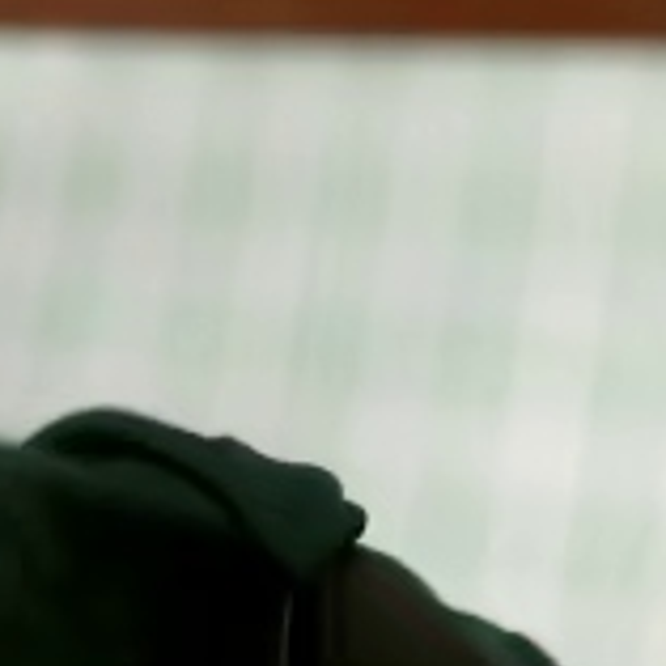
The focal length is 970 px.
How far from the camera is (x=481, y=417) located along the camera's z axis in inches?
20.08

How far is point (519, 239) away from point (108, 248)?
0.787ft

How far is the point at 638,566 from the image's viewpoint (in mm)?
479

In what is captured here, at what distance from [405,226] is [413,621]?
405 mm

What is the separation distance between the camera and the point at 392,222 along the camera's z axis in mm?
543

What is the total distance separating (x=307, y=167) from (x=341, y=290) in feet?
0.251

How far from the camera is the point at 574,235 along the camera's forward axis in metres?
0.518

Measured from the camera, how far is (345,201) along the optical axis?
55.2cm

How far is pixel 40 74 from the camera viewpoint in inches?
24.16

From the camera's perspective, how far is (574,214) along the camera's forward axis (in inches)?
20.48

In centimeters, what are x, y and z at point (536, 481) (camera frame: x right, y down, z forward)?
(10.4, 7.6, 49.7)

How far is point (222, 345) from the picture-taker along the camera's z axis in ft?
1.810

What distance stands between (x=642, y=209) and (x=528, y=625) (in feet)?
0.726

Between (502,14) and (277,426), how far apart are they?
0.846ft

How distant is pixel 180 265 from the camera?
22.31 inches

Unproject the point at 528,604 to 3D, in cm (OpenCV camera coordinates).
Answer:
(9.7, 13.6, 48.5)

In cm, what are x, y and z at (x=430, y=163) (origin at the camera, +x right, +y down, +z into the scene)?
(5.4, -9.4, 54.3)

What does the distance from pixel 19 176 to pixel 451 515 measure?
333mm
